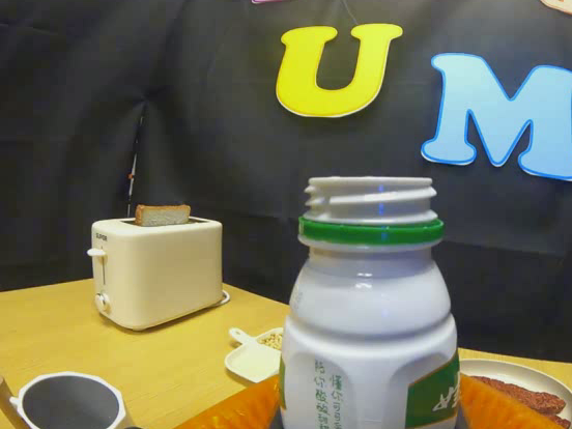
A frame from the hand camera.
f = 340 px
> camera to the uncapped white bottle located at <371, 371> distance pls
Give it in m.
Roughly 0.071 meters from the viewpoint.
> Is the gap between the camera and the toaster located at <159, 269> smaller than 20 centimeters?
no
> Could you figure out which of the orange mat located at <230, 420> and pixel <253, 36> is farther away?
Pixel <253, 36> is deeper.
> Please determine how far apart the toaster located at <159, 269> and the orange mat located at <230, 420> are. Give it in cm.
Approximately 43.6 centimeters.
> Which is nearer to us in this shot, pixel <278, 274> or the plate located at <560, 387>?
The plate located at <560, 387> is closest.
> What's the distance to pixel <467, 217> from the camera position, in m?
0.591 meters from the camera.
